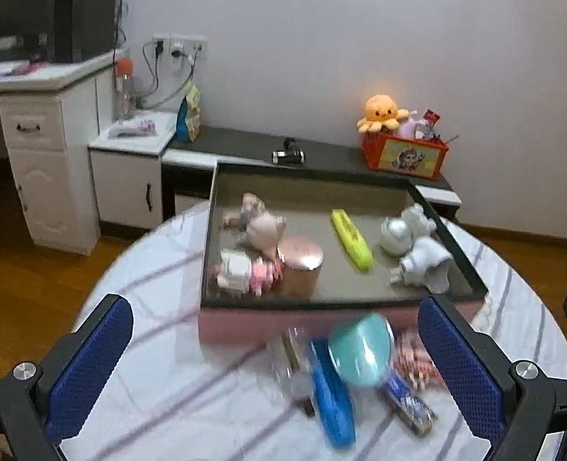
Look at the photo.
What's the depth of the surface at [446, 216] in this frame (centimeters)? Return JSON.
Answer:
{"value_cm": 130.7}
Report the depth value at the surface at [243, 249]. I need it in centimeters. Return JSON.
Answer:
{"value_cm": 39.2}
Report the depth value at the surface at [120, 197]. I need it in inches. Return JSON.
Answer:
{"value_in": 49.6}
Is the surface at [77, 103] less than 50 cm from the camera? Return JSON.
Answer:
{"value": false}
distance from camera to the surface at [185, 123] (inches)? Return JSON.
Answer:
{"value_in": 49.9}
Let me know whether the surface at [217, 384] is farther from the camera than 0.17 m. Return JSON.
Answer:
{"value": true}
